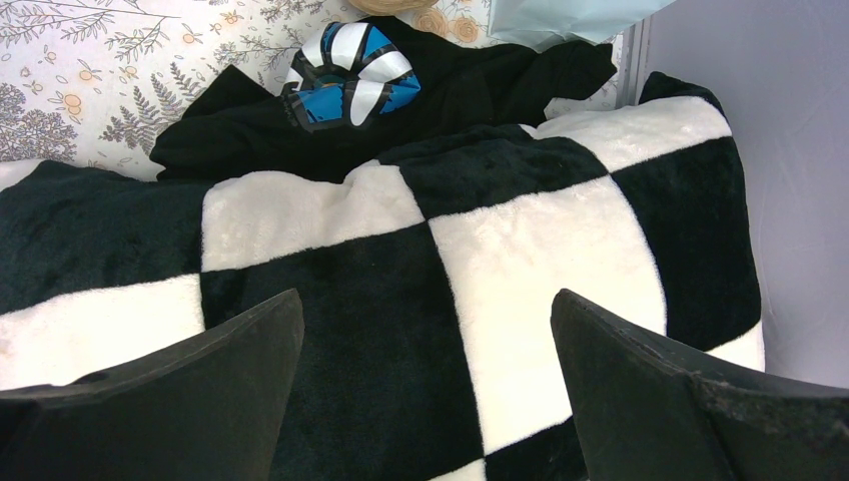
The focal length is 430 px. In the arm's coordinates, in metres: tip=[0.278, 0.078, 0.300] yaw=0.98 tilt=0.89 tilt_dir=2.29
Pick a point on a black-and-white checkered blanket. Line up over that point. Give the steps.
Black-and-white checkered blanket: at (521, 261)
Going straight down, the gripper lands at: (370, 270)
Gap right in the image ≈ 0.096 m
Gap up in the image ≈ 0.004 m
Image right, in the arm's axes = (cos(yaw), sin(yaw)) = (cos(0.98), sin(0.98)) = (0.557, 0.830)
Image up, in the arm's axes = (-sin(yaw), cos(yaw)) = (-0.830, 0.557)
Move = gap right · image right + gap up · image up = 0.096 · (0.557, 0.830) + 0.004 · (-0.830, 0.557) = (0.050, 0.082) m
Goal = tip + move = (0.278, 0.078) + (0.050, 0.082) = (0.328, 0.160) m
Length of the move = √(0.050² + 0.082²) = 0.096 m
Lined up before the move (within 0.02 m)? 0.096 ≥ 0.02, so no
